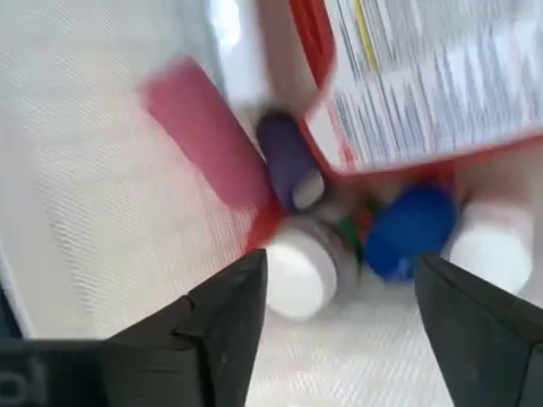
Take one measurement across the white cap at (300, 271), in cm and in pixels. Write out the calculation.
Physical span ≈ 5.6 cm
Opposite edges: (300, 230), (302, 319)
Span in the image = √((302 - 300)² + (319 - 230)²) = 89 px
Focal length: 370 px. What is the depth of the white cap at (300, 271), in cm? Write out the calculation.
Distance from the camera = focal length · physical span / span in the image = 370 · 5.6 / 89 = 23.3 cm
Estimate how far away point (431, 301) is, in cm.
9.4
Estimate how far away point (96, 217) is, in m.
0.25
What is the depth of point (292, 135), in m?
0.26
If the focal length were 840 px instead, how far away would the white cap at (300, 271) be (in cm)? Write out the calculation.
Distance from the camera = focal length · physical span / span in the image = 840 · 5.6 / 89 = 52.9 cm
